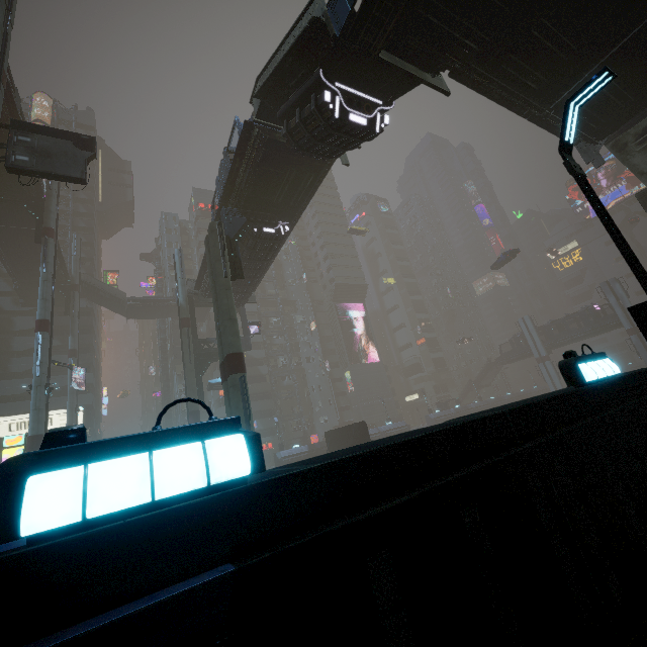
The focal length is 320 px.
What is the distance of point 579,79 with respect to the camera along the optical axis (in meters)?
14.3

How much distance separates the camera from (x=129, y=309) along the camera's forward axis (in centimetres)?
4756

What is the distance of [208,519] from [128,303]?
173 ft

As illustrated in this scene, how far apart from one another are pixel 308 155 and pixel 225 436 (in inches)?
681

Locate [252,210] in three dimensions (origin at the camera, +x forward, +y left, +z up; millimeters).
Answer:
(21375, 4709, 7448)

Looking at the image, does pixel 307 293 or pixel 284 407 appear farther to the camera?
pixel 307 293

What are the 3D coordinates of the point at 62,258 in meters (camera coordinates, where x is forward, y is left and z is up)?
(39.78, 32.14, 8.02)

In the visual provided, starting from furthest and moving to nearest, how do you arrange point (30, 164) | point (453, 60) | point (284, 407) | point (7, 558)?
1. point (284, 407)
2. point (30, 164)
3. point (453, 60)
4. point (7, 558)

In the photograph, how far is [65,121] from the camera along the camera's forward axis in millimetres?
57969

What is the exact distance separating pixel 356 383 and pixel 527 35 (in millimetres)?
59470

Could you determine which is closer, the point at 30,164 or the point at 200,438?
the point at 200,438

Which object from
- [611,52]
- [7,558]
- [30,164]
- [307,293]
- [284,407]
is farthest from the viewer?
[307,293]

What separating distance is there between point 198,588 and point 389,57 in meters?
14.8

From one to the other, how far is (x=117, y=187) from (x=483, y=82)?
71652 mm

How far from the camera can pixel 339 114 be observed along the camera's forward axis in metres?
13.3

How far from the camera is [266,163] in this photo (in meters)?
18.1

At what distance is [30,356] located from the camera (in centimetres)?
4525

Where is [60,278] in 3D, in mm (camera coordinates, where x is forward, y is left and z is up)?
(42000, 34191, 5841)

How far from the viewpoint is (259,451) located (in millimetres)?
2104

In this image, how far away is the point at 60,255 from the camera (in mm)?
39219

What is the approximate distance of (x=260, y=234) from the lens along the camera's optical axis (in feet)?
72.3

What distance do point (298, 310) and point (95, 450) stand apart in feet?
223

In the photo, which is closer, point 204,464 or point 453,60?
point 204,464
